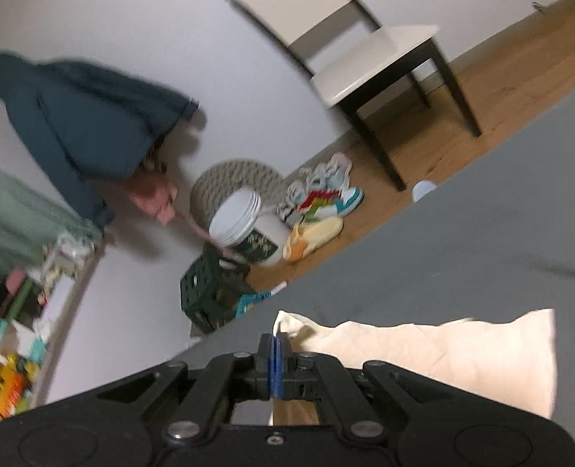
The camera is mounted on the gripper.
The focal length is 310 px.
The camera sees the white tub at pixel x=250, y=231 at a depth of 1.175 m.
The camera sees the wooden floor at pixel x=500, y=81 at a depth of 0.947 m.
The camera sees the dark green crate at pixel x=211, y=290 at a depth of 1.117 m.
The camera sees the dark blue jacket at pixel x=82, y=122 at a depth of 0.884 m.
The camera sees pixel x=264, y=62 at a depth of 1.155 m.
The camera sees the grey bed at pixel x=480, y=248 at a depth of 0.221 m.
